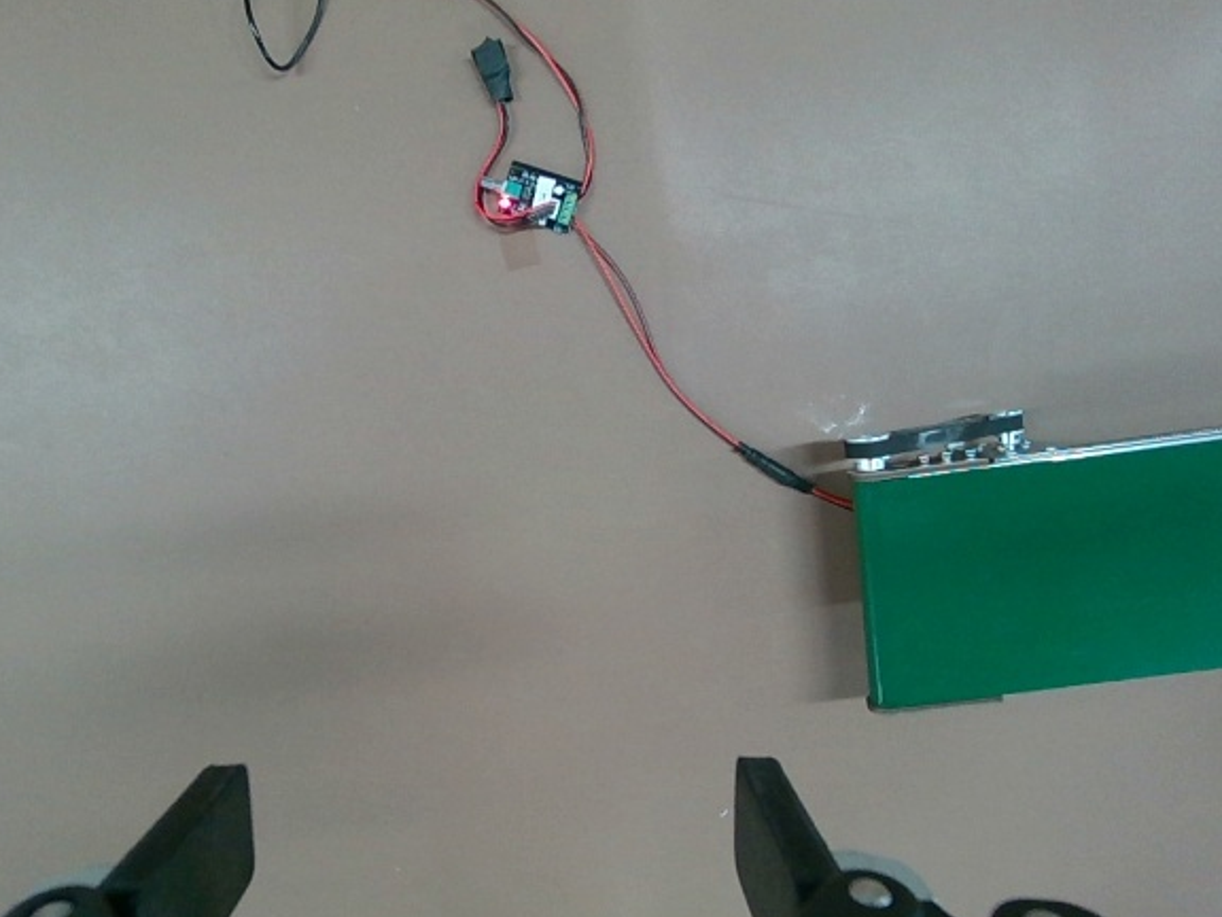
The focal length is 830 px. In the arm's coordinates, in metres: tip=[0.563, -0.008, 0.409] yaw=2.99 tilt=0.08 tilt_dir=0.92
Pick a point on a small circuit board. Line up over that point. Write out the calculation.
Small circuit board: pixel (531, 185)
Where the gripper would land: (557, 466)
Error right in the image ~ -0.014 m
Error up in the image ~ 0.188 m
Image right, in the arm's axes = (cos(yaw), sin(yaw)) = (cos(2.99), sin(2.99)) = (-0.989, 0.151)
Image up, in the arm's axes = (-sin(yaw), cos(yaw)) = (-0.151, -0.989)
Move = error right * image right + error up * image up = -0.014 * (-0.989, 0.151) + 0.188 * (-0.151, -0.989) = (-0.015, -0.188) m
New position = tip + move = (0.563, -0.008) + (-0.015, -0.188) = (0.548, -0.196) m
Length of the move = sqrt((-0.015)**2 + (-0.188)**2) = 0.189 m
Already lined up (within 0.02 m)? 0.189 >= 0.02, so no
